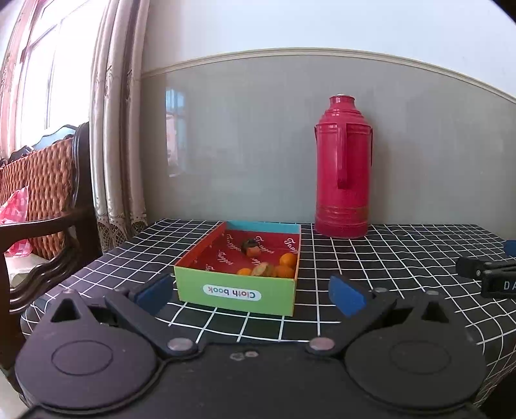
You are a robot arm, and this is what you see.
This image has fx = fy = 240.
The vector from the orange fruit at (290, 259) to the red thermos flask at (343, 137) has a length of 29.2 cm.
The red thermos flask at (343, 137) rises 33.2 cm from the tabletop.
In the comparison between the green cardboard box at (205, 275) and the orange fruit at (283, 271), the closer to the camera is the green cardboard box.
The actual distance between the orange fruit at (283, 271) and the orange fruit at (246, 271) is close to 5.6 cm.
